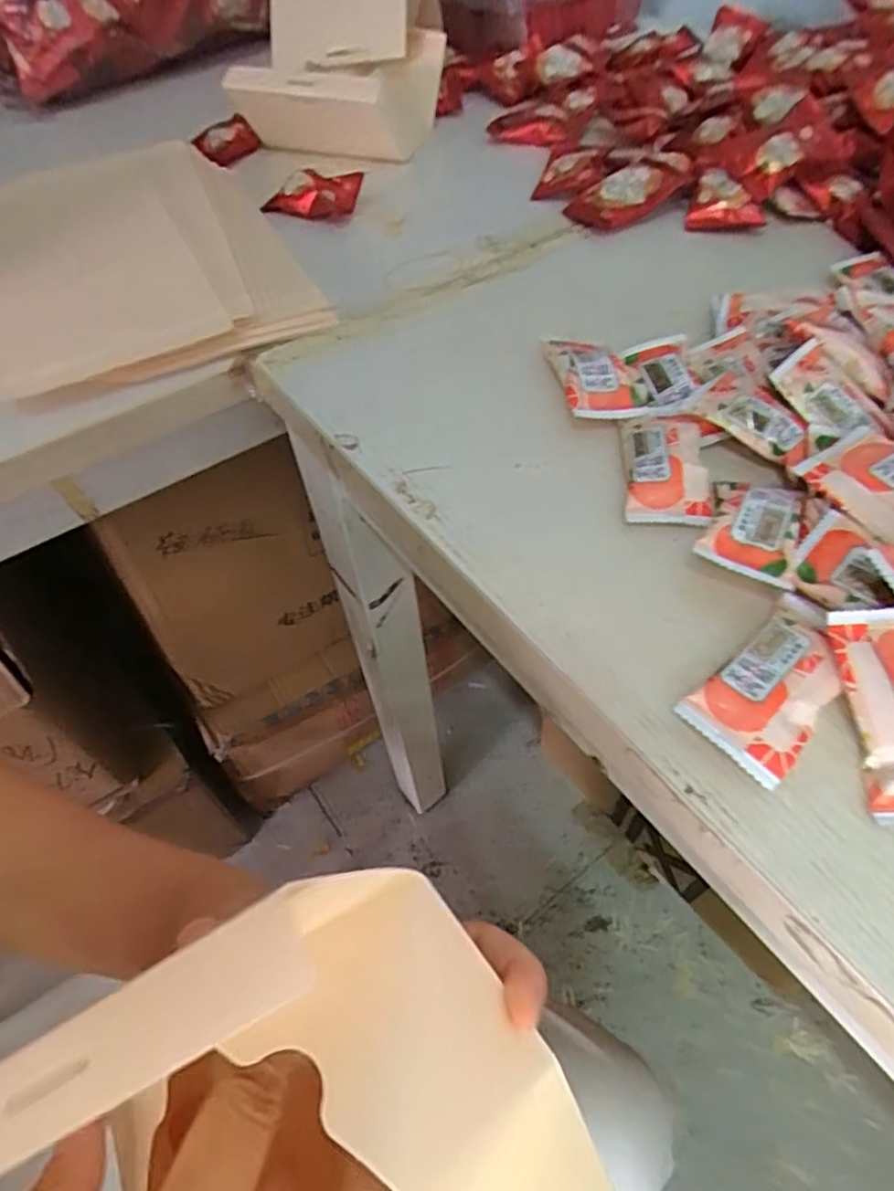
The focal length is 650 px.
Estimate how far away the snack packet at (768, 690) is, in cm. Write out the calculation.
Edges: (819, 631), (720, 751)
Real size ≈ 5.7 cm
Apparent size = √((819 - 720)² + (751 - 631)²) = 156 px
Distance from the camera = focal length · real size / apparent size = 650 · 5.7 / 156 = 23.8 cm
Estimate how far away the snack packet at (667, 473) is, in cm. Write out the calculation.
Edges: (667, 418), (667, 524)
Real size ≈ 5.0 cm
Apparent size = 524 - 418 = 106 px
Distance from the camera = focal length · real size / apparent size = 650 · 5.0 / 106 = 30.7 cm
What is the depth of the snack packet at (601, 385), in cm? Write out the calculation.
Edges: (544, 342), (645, 411)
Real size ≈ 6.5 cm
Apparent size = √((645 - 544)² + (411 - 342)²) = 122 px
Distance from the camera = focal length · real size / apparent size = 650 · 6.5 / 122 = 34.6 cm
